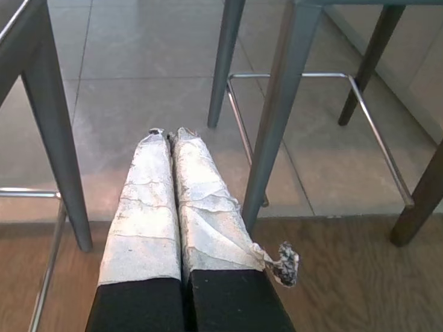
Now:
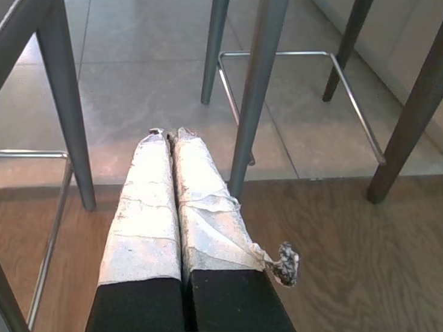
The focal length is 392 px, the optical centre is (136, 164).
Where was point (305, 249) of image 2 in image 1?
[323, 300]
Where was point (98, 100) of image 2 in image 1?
[97, 122]
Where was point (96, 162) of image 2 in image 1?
[93, 194]
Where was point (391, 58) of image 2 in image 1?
[414, 80]
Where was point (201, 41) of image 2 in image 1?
[207, 55]
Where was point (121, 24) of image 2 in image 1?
[123, 36]
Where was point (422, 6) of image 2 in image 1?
out of view
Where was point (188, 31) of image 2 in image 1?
[194, 45]
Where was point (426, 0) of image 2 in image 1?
out of view
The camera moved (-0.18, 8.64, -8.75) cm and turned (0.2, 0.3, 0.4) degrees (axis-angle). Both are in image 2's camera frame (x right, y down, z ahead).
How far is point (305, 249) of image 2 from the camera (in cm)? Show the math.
Same point in image 1: (323, 300)
Lens distortion: small
Without the rotation = (323, 300) rotated by (-0.2, -0.3, -0.4) degrees = (322, 300)
Shift in y = 300 - 249 = 51 px
Pixels from centre = 300 - 164 = 136 px
Depth = (focal length · move down - pixels from centre · move ahead) / shift = (392 · 8.64 - 136 · (-8.75)) / 51 = (3386.88 - (-1190)) / 51 = 4576.88 / 51 = 89.7 cm
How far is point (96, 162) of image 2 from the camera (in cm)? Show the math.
Same point in image 1: (93, 194)
Lens distortion: small
Without the rotation = (93, 194) rotated by (-0.2, -0.3, -0.4) degrees = (91, 196)
Shift in y = 196 - 162 = 34 px
Pixels from centre = 196 - 164 = 32 px
Depth = (focal length · move down - pixels from centre · move ahead) / shift = (392 · 8.64 - 32 · (-8.75)) / 34 = (3386.88 - (-280)) / 34 = 3666.88 / 34 = 107.8 cm
